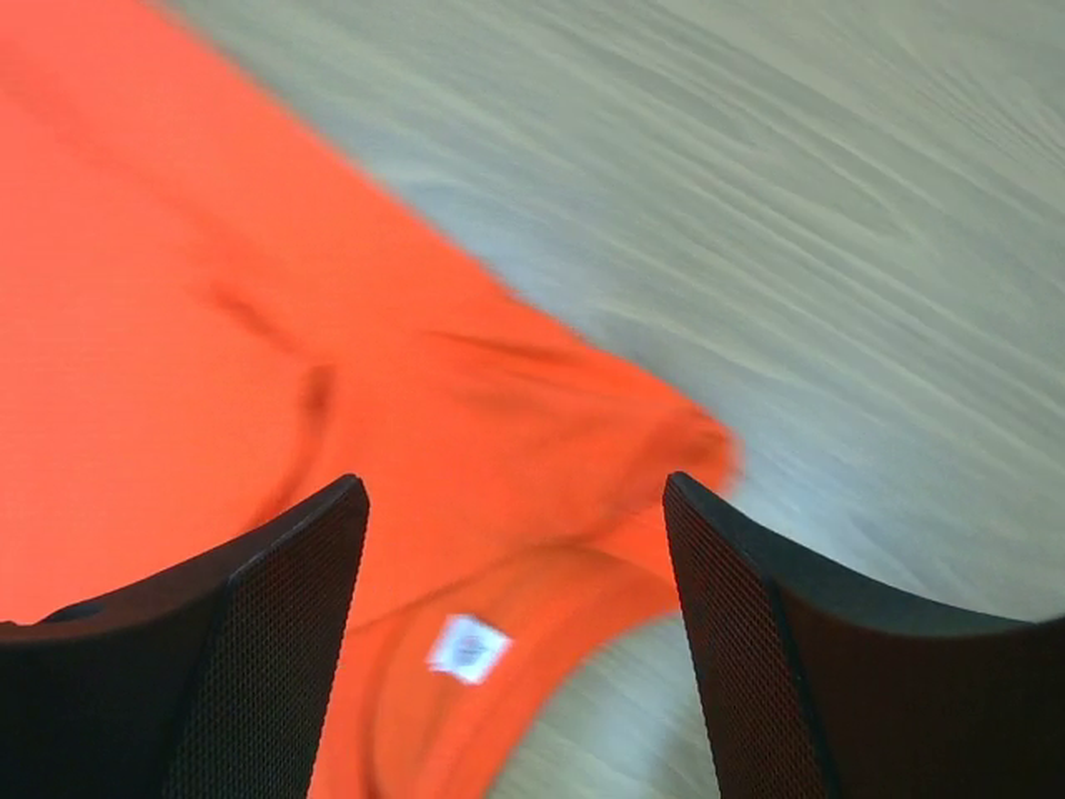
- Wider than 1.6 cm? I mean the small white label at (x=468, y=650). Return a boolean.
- true
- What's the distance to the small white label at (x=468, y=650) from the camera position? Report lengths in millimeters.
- 279 mm
